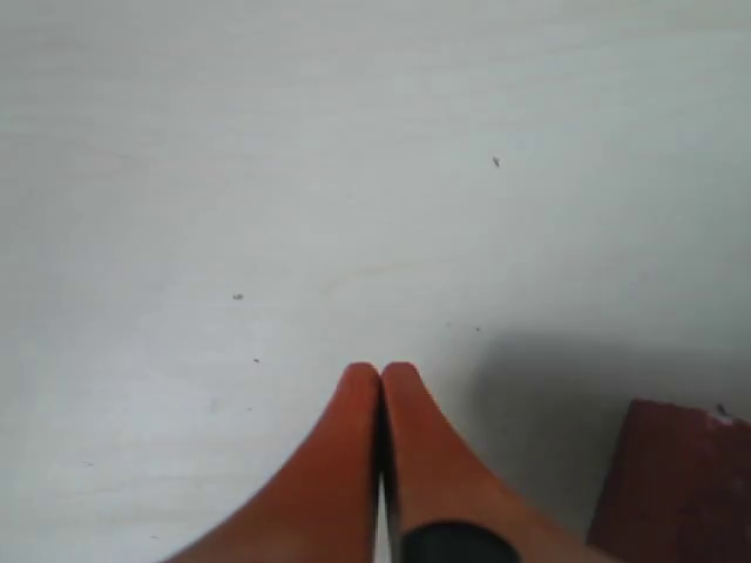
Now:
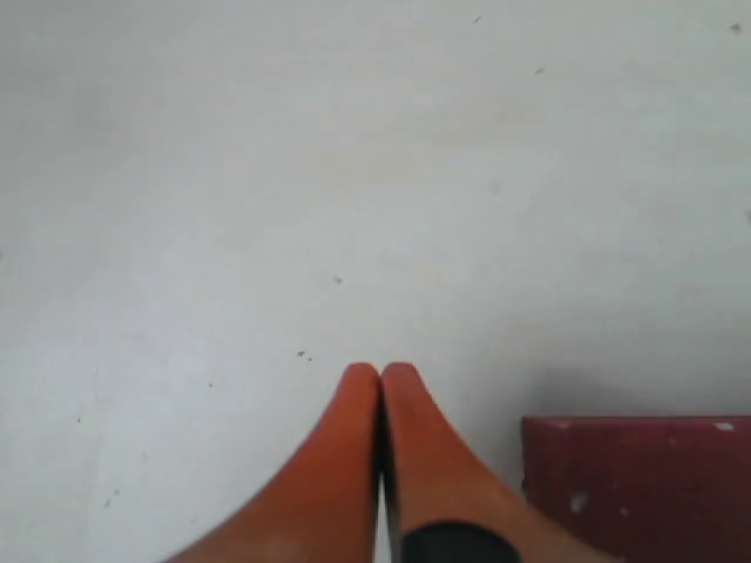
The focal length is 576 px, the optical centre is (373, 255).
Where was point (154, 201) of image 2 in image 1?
out of view
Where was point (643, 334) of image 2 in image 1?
out of view
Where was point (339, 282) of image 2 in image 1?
out of view
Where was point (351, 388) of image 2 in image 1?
on the gripper
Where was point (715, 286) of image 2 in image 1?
out of view
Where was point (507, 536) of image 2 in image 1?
on the gripper
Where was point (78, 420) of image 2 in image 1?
out of view
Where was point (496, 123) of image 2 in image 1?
out of view
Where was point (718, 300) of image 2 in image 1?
out of view
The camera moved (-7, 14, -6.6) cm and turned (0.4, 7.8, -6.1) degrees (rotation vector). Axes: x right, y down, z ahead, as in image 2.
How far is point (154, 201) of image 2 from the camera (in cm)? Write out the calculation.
Match in image 1: out of view, so can't triangulate
Estimated depth: about 20.6 cm
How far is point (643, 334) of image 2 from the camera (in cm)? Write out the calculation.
Match in image 1: out of view, so can't triangulate
Estimated depth: about 19.8 cm
